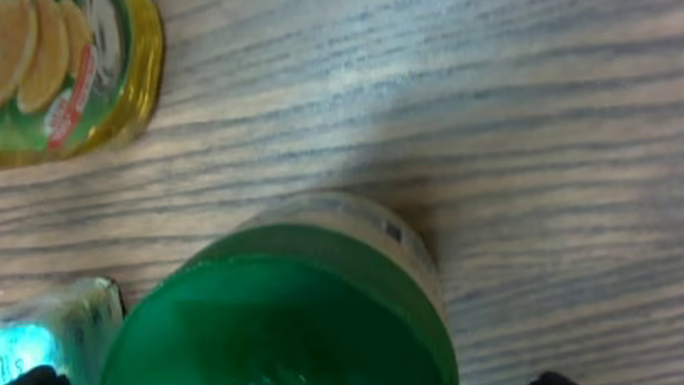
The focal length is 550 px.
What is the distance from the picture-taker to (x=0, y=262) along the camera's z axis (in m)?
0.188

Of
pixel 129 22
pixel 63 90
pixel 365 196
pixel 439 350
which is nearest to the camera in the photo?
pixel 439 350

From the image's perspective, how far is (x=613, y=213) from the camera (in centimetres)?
16.4

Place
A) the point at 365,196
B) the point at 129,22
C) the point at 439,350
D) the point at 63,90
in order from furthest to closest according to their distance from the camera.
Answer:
the point at 365,196 → the point at 129,22 → the point at 63,90 → the point at 439,350

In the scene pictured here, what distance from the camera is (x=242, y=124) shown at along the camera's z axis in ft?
0.567

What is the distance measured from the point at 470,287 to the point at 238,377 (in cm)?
9.7

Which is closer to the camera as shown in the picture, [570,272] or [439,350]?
[439,350]

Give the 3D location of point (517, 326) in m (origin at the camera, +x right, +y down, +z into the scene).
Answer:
(0.054, 0.041, 0.171)

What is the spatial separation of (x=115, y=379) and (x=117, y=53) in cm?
8.9

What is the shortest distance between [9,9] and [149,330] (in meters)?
0.068

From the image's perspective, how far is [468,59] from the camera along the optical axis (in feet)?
0.536

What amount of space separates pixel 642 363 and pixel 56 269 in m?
0.192

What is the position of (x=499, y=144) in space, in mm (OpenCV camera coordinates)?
(46, -14, 165)

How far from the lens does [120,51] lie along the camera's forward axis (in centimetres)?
14.7

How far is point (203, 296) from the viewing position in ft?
0.301

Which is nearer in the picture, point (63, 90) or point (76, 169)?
point (63, 90)

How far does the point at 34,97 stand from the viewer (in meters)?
0.119

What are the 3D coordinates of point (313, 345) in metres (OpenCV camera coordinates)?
(-0.005, 0.025, 0.091)

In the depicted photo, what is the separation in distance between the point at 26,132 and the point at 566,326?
15.8cm

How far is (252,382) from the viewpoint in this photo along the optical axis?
0.093m

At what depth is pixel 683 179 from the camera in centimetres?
16.1

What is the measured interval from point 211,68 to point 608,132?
12.0 cm

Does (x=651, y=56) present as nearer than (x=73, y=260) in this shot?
Yes
